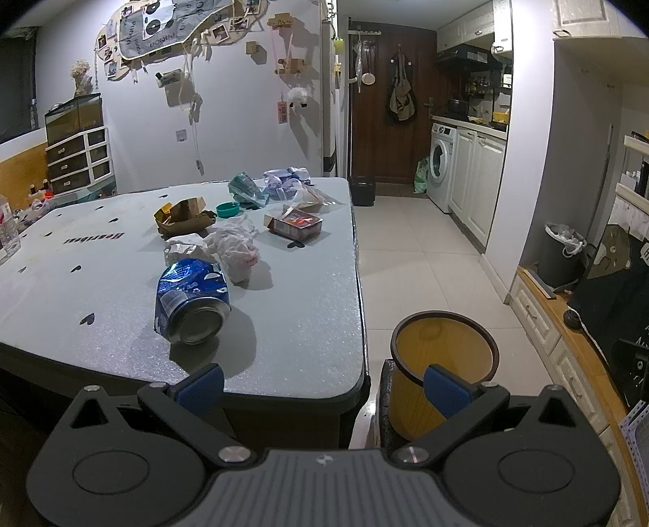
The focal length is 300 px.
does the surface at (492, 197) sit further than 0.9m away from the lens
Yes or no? yes
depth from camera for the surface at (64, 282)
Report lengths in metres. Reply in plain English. Somewhere near 0.40m.
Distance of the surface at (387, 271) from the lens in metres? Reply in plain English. Roughly 1.80m from the viewpoint.
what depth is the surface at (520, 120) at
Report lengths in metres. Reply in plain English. I'd say 1.18m.
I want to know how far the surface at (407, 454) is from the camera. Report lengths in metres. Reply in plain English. Roughly 0.06m from the viewpoint.
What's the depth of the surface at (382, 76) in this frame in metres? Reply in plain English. Its depth is about 2.55m.
